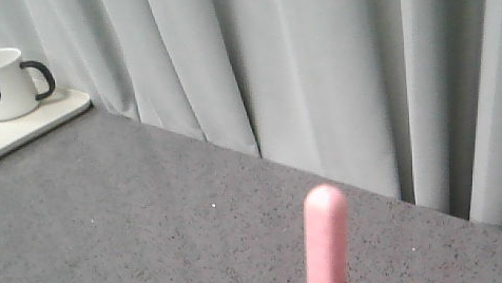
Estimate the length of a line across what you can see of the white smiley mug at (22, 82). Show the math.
Real span ≈ 9.4 cm
Edge pixels: (22, 54), (22, 115)
Span in the image = 115 − 54 = 61 px
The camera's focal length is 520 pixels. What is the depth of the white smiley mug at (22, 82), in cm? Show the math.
Distance from the camera = focal length × real span ÷ span in the image = 520 × 9.4 ÷ 61 = 80.1 cm
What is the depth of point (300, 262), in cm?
50.5
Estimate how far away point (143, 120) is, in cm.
77.4
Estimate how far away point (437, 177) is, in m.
0.533
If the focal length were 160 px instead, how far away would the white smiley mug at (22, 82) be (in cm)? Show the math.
Distance from the camera = focal length × real span ÷ span in the image = 160 × 9.4 ÷ 61 = 24.7 cm
